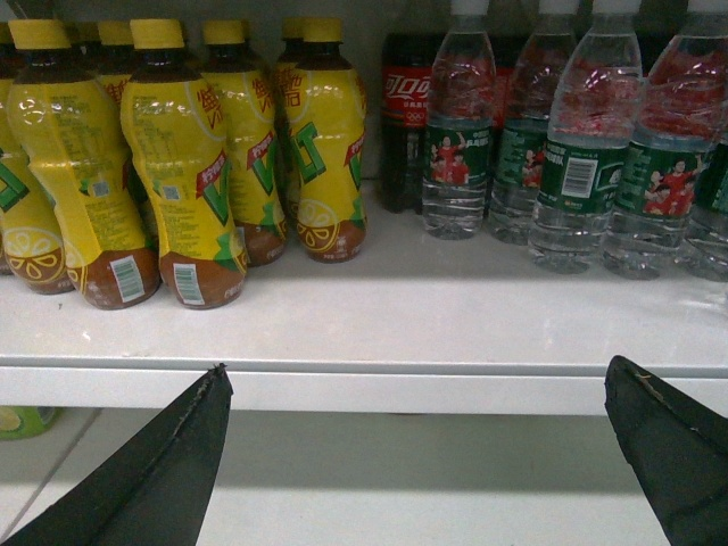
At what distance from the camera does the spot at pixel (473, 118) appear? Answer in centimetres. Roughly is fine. ~43 cm
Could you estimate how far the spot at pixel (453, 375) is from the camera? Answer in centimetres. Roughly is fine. ~32 cm
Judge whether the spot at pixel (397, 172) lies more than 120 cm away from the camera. no
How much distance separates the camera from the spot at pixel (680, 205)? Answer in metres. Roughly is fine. ~0.37 m
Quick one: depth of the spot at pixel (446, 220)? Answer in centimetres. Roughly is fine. ~48 cm
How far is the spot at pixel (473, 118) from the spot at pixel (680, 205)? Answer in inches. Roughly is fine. ~7 in
